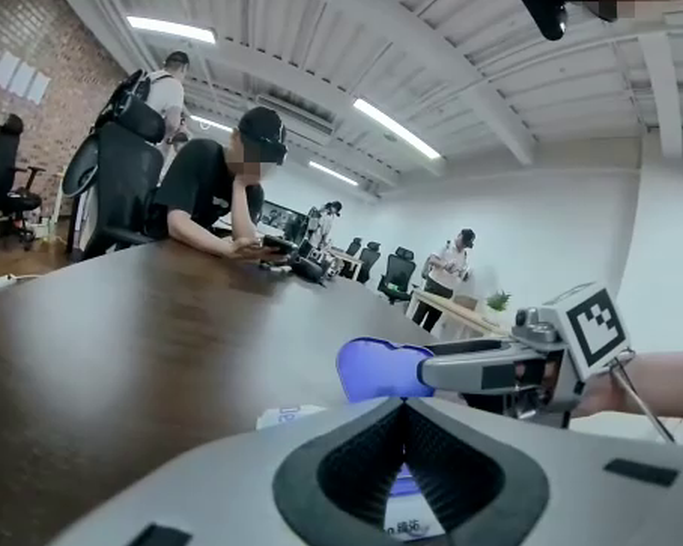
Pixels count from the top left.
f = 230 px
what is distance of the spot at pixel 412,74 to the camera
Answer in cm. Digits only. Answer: 200.8
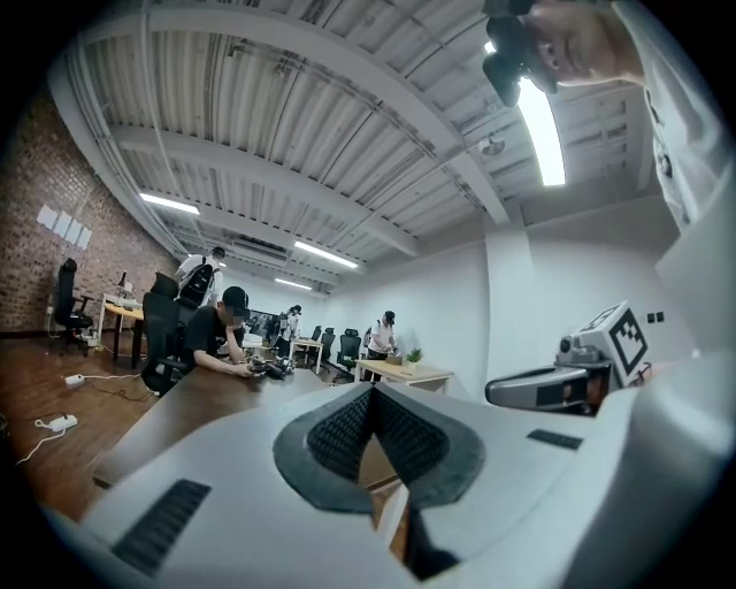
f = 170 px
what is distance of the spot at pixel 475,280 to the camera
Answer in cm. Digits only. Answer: 219.9
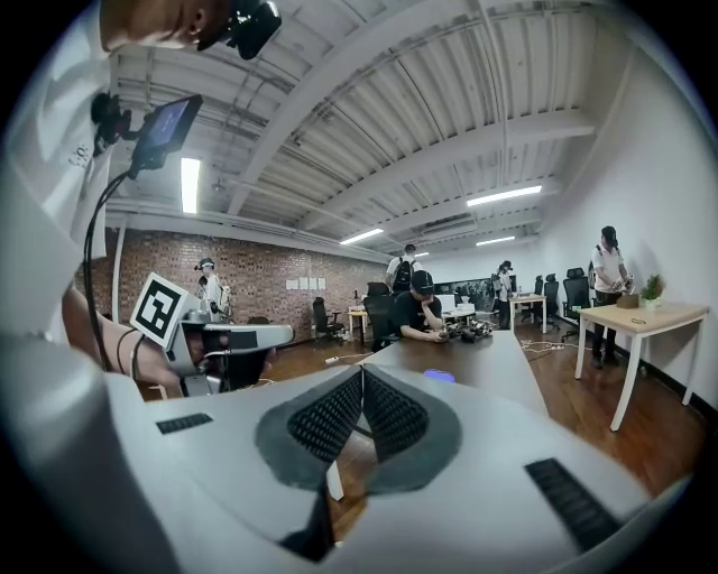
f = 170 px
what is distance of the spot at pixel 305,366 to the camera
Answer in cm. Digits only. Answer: 267.8
